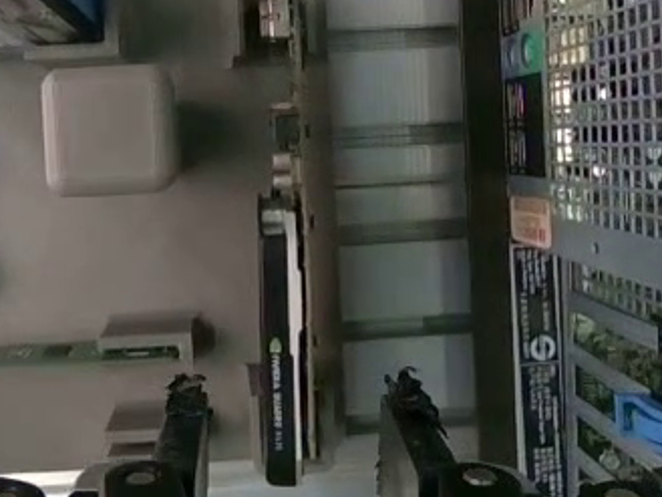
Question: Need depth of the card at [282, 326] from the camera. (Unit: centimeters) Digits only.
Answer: 24.8

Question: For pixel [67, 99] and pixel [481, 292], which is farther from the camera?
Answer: pixel [481, 292]

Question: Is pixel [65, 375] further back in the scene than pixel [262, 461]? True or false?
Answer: true

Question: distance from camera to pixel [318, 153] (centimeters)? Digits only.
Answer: 31.9

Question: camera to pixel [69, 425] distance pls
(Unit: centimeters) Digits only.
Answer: 31.5

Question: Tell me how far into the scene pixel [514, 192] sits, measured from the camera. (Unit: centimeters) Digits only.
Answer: 31.0

